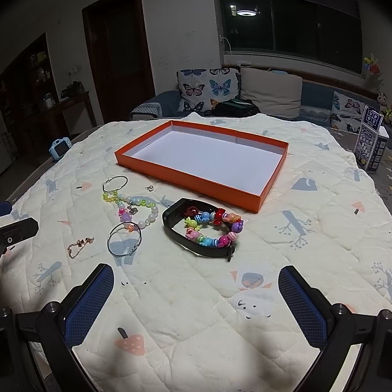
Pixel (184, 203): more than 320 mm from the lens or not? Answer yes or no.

No.

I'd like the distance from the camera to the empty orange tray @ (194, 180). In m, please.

0.284 m.

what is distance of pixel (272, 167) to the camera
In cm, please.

33.3 cm.

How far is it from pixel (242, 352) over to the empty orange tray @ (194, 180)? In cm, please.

22.6 cm.

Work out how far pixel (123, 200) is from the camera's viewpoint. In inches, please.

11.5 in.

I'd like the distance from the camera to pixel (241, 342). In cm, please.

12.9 cm.

